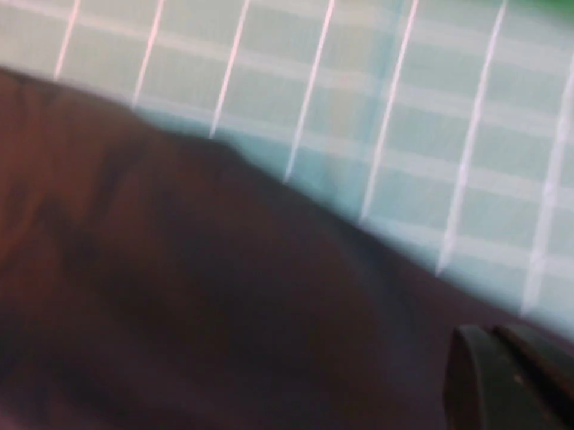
Need depth of the spot at pixel <277, 349> from the camera. In mm, please. Digits only.
278
Need depth of the spot at pixel <286, 187> from the camera. In mm, please. Digits only.
285
Need depth of the spot at pixel <304, 414> from the camera. In mm, please. Digits only.
275
